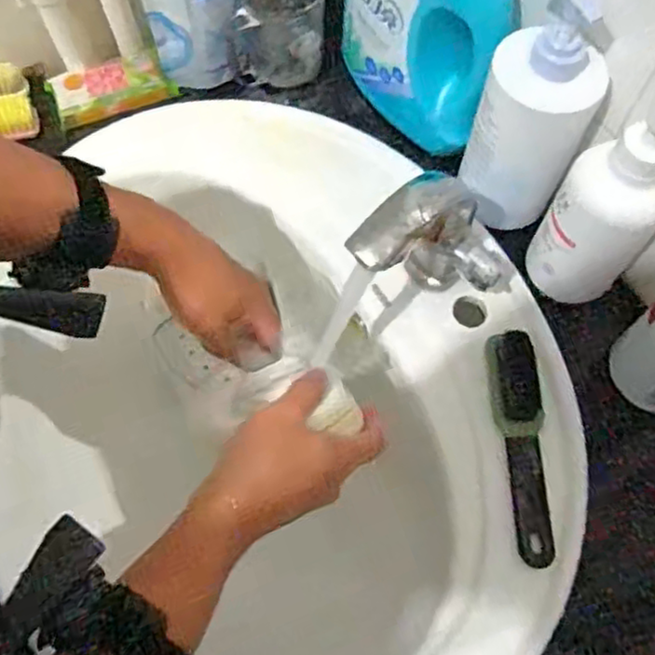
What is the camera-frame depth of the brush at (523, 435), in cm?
50.2
